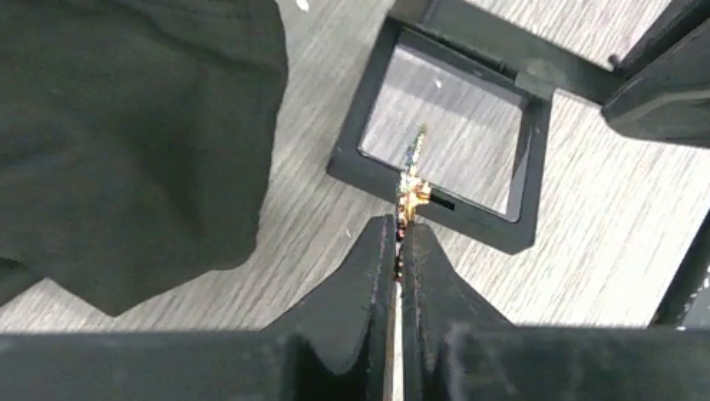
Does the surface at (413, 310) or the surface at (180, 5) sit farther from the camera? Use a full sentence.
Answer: For the surface at (413, 310) versus the surface at (180, 5), the deeper object is the surface at (180, 5).
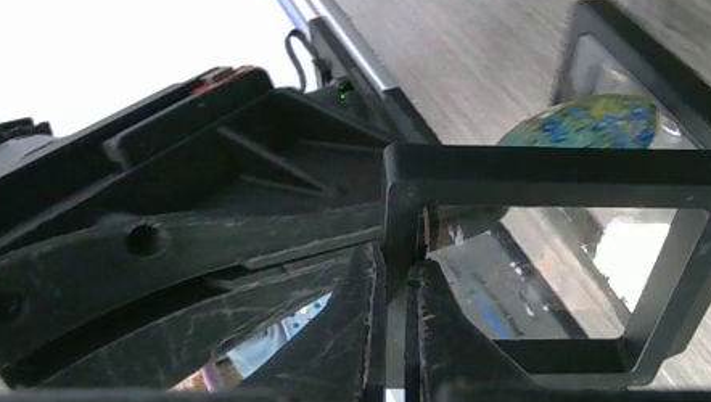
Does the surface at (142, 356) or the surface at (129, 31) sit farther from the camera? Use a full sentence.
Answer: For the surface at (142, 356) versus the surface at (129, 31), the deeper object is the surface at (129, 31).
